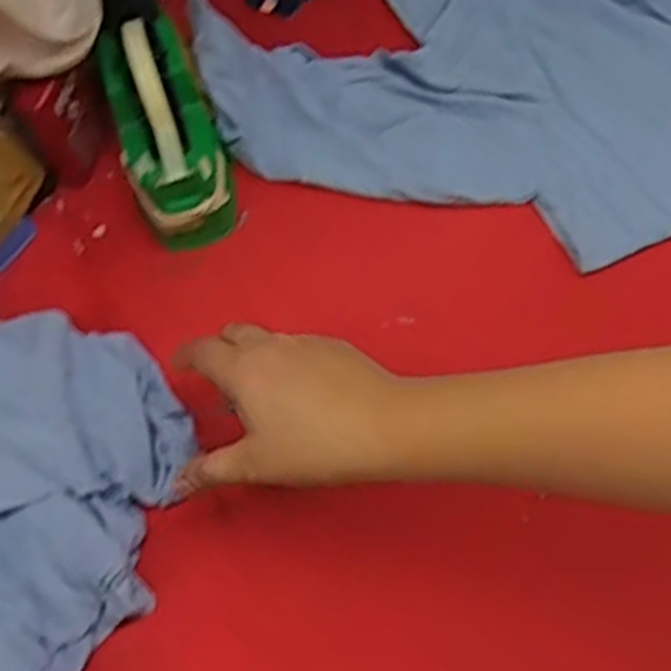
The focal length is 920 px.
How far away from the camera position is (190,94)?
25.37 inches

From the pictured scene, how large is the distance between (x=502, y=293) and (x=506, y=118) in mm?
141

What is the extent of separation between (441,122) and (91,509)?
14.38 inches

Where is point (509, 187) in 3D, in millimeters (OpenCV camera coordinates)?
(125, -106, 660)

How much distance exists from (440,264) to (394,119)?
0.117 meters

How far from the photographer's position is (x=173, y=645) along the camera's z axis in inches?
22.11

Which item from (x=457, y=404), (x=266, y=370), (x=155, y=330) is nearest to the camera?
(x=457, y=404)

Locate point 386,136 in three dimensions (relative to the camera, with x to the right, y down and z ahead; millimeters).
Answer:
(37, -144, 667)

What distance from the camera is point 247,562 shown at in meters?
0.584

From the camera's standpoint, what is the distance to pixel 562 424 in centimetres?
39.9

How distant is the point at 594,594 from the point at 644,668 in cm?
5.2

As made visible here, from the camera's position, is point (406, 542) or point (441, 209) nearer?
point (406, 542)

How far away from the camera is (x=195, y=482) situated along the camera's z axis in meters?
0.518

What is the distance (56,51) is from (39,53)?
1.1cm

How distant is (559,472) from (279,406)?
150 mm

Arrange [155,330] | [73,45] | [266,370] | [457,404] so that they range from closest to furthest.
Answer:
[457,404], [266,370], [73,45], [155,330]

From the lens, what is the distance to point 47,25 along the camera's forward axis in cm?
54.0

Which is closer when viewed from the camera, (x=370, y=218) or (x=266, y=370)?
(x=266, y=370)

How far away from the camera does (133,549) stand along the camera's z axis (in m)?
0.566

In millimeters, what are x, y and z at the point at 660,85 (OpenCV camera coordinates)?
(244, -187, 689)

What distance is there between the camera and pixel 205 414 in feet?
1.918

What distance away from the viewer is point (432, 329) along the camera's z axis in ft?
2.046

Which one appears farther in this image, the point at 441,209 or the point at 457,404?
the point at 441,209
